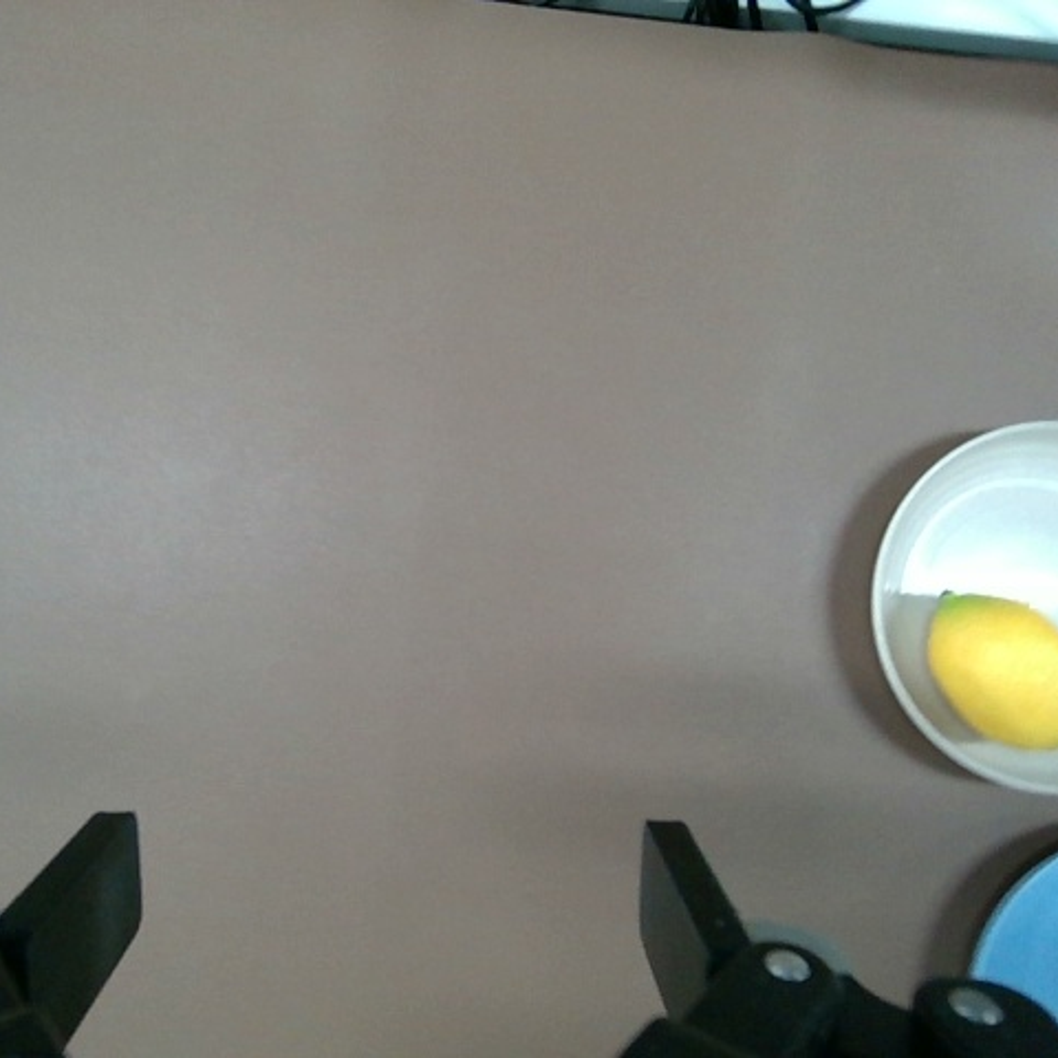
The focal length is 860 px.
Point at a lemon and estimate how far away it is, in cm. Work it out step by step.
Pixel: (1008, 671)
Edges: (988, 738), (1031, 608)
Apparent span = √((1031 - 988)² + (738 - 608)²) = 137 px
True span ≈ 7.1 cm
Distance from the camera = focal length · true span / apparent span = 860 · 7.1 / 137 = 44.6 cm
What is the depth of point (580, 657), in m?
0.475
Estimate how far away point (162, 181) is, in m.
0.487
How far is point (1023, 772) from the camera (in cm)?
45.7
